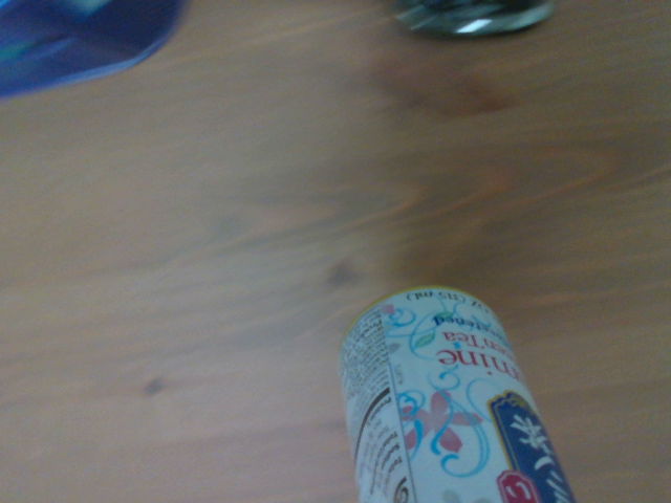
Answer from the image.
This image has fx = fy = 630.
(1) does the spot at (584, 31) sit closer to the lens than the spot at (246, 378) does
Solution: yes
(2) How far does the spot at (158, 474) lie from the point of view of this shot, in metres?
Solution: 0.36
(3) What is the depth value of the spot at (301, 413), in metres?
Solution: 0.35
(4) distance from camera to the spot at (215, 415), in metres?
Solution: 0.35
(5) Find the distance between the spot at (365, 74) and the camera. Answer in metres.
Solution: 0.32
